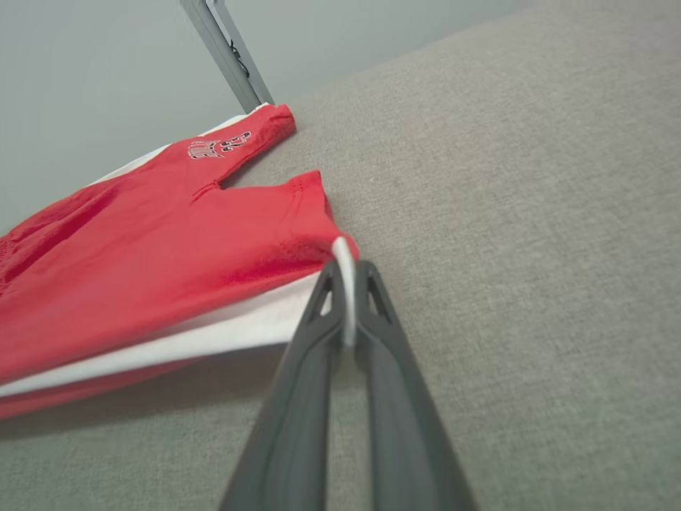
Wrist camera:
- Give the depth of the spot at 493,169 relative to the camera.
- around 18.3 centimeters
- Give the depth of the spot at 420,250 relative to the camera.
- around 16.5 centimeters
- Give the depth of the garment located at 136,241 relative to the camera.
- around 22.6 centimeters
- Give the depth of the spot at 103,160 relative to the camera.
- around 75.8 centimeters
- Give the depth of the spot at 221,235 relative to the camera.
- around 18.6 centimeters
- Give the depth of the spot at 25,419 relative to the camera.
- around 19.7 centimeters
